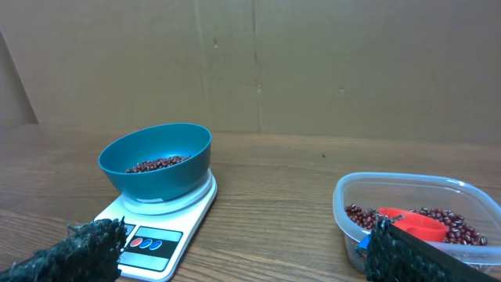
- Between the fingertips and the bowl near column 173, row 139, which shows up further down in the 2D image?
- In the 2D image, the fingertips appear further down.
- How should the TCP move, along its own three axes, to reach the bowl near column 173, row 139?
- Using the gripper's own axes, the move from the fingertips to the bowl near column 173, row 139 is 13.9 cm to the left, 12.1 cm down and 34.9 cm forward.
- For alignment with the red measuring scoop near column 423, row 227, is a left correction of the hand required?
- no
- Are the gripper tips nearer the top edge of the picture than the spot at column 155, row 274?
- Yes.
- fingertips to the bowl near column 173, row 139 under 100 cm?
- yes
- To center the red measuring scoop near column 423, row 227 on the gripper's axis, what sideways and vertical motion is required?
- It's 18.4 cm to the right and 12.3 cm down.
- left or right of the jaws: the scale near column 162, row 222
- Left, I think.
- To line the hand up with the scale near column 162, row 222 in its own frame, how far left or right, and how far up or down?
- In the gripper's own frame, pointing the fingers straight at the scale near column 162, row 222 calls for a shift of 11.8 cm to the left and 17.5 cm down.
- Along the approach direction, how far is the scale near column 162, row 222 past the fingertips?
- 19.4 cm or so.
